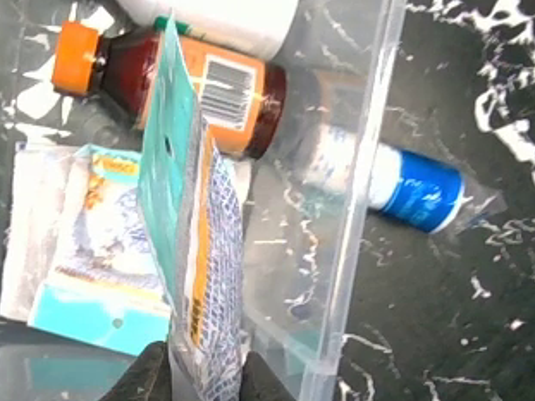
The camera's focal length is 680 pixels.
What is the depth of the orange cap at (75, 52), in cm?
28.0
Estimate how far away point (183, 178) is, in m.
0.130
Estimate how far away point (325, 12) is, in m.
0.264
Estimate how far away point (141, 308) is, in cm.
31.1
